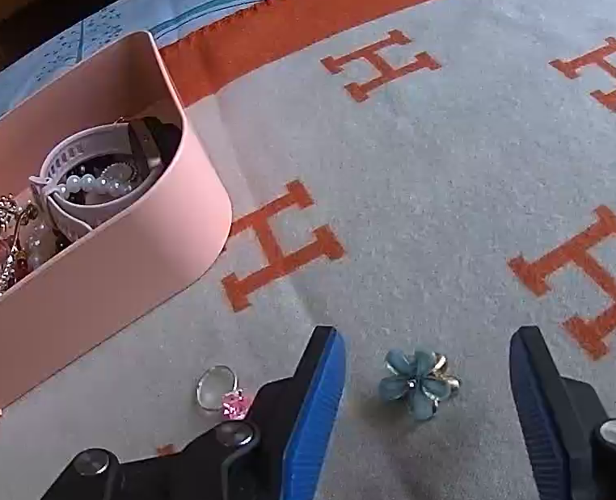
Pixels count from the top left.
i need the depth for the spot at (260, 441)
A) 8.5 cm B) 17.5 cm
A)
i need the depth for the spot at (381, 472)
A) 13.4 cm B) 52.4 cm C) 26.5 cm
A)
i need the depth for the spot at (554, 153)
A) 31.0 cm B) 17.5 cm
B)
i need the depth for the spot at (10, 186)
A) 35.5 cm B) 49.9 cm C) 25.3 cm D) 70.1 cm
C)
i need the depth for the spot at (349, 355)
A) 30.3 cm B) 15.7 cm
B)
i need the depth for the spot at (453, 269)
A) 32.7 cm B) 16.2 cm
B)
